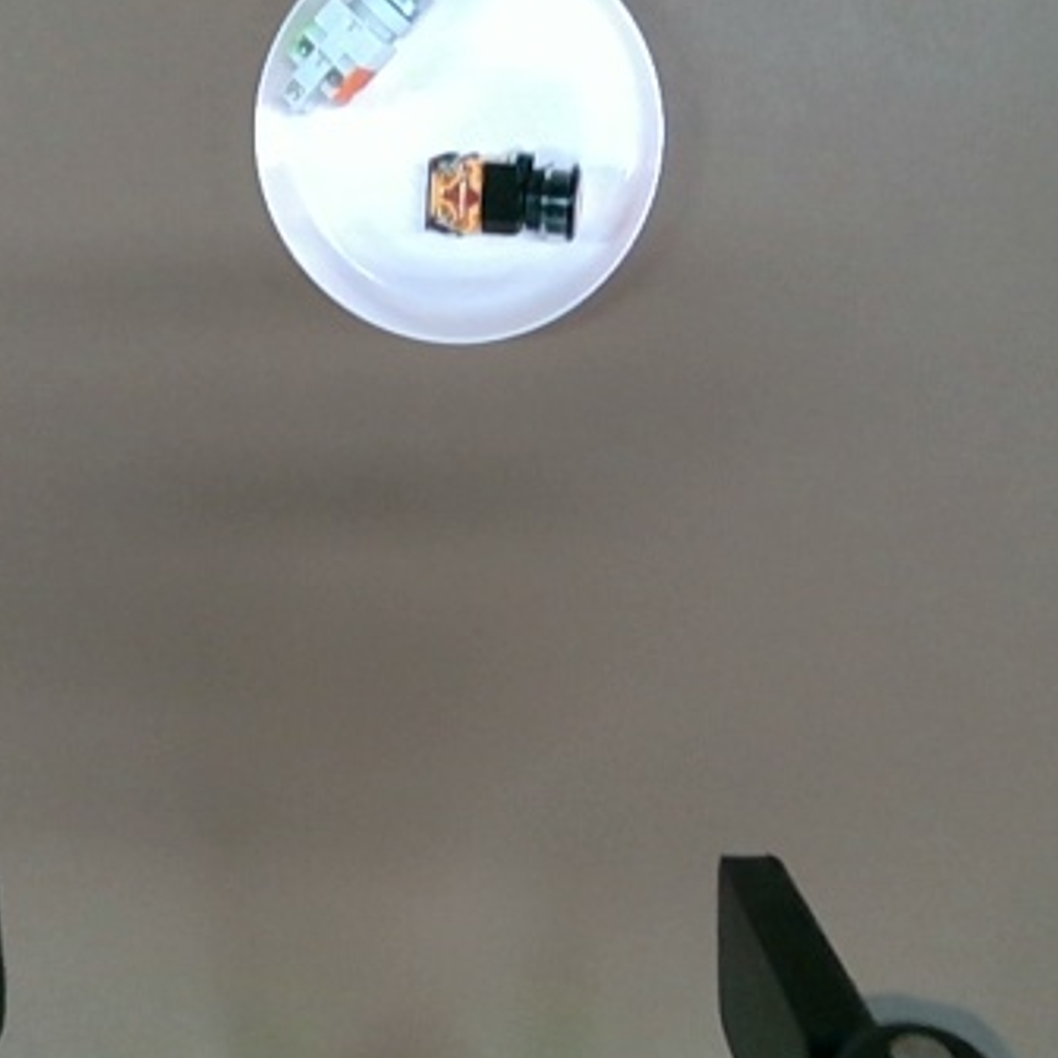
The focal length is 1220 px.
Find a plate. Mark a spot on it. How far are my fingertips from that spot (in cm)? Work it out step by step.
Where the fingertips would meet: pixel (358, 883), depth ≈ 16.4 cm
Plate: pixel (527, 58), depth ≈ 54.2 cm
Ahead = object depth - fingertip depth = 54.2 - 16.4 = 37.8 cm
Right of the fingertips ≈ 5.0 cm
Down from the fingertips ≈ -23.0 cm
Straight-line distance = √(ahead² + right² + down²) = √(37.8² + 5.0² + (-23.0)²) = 44.5 cm
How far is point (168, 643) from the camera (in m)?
0.652
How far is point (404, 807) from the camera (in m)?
0.656
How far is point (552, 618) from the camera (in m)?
0.615
